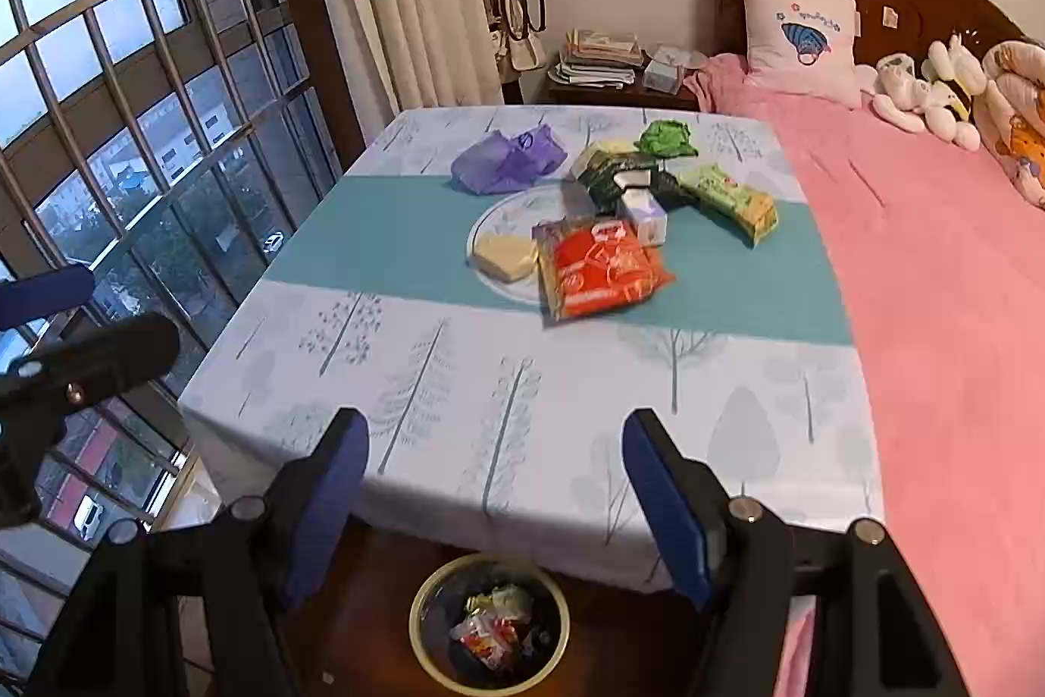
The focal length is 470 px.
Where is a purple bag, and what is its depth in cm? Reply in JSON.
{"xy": [499, 162], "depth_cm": 54.9}
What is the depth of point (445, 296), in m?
0.472
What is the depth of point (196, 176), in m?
0.718
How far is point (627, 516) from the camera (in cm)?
29.3
